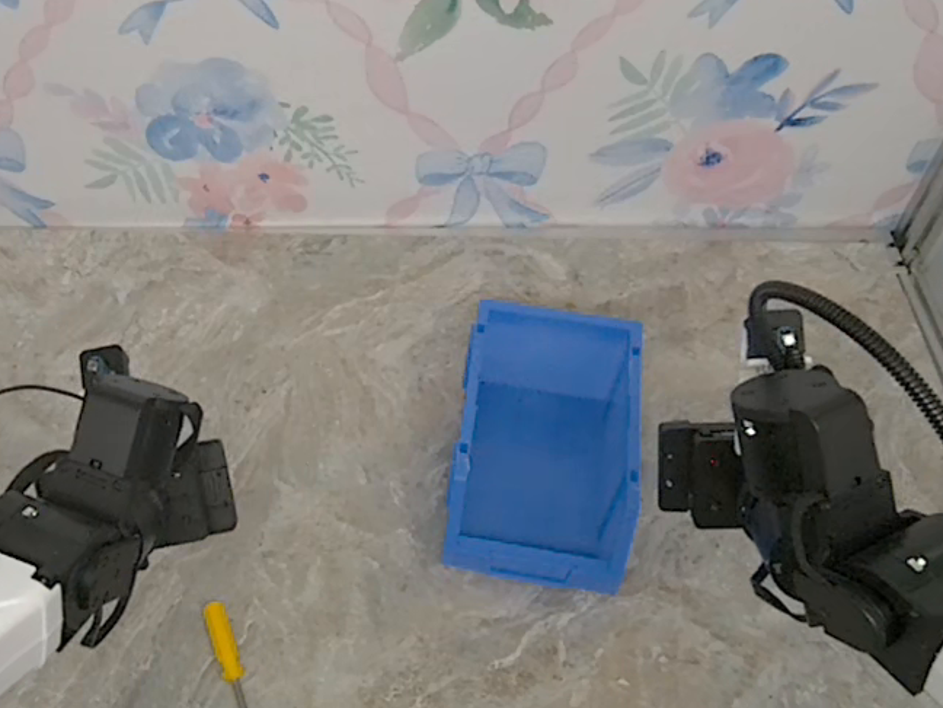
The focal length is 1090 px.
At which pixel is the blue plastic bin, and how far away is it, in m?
(552, 421), 1.064 m
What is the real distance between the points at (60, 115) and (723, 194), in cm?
73.5
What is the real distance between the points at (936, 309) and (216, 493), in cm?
88.4
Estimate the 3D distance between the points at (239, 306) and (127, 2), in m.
0.329
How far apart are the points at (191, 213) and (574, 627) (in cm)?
61.9
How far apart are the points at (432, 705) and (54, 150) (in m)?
0.694
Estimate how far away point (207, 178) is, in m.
1.209
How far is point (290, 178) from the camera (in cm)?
120.2
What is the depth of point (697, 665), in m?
0.915
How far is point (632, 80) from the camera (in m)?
1.107
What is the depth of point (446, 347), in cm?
113.3
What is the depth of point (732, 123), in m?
1.144
